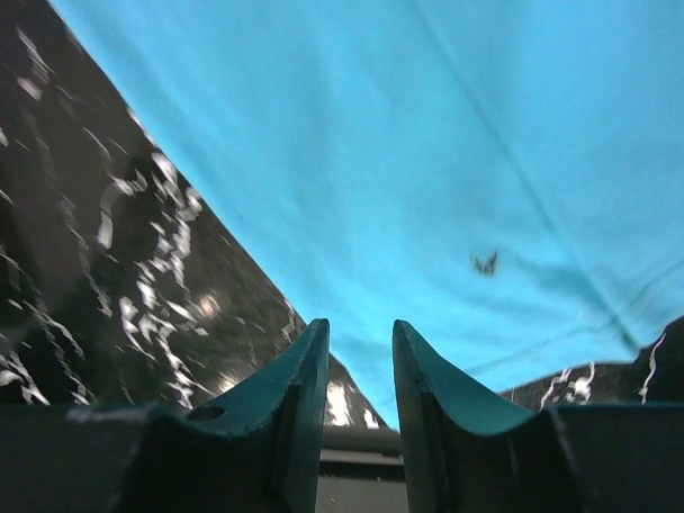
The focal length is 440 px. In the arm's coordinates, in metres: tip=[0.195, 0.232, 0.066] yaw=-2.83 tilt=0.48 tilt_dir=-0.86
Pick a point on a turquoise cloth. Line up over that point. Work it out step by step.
Turquoise cloth: at (380, 145)
Spot straight below the gripper: (387, 262)
Gap right in the image ≈ -0.003 m
Gap up in the image ≈ 0.052 m
Image right, in the arm's axes = (cos(yaw), sin(yaw)) = (cos(-2.83), sin(-2.83)) = (-0.952, -0.307)
Image up, in the arm's axes = (-sin(yaw), cos(yaw)) = (0.307, -0.952)
Move = gap right × image right + gap up × image up = -0.003 × (-0.952, -0.307) + 0.052 × (0.307, -0.952) = (0.019, -0.049) m
Goal = tip + move = (0.195, 0.232) + (0.019, -0.049) = (0.214, 0.183) m
Length of the move = √(0.019² + (-0.049)²) = 0.053 m
Lined up already (within 0.02 m)? 0.053 ≥ 0.02, so no
